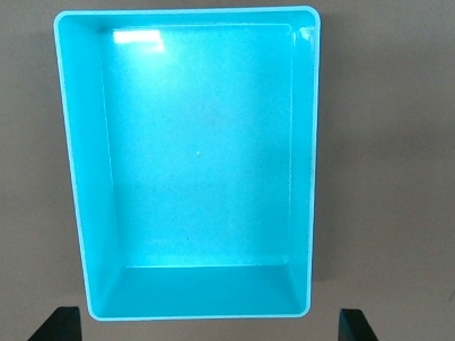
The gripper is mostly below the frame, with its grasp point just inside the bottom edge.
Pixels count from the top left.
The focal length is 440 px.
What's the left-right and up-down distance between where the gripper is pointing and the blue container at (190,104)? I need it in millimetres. 46 left / 106 up
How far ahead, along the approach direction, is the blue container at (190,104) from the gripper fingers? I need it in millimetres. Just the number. 362
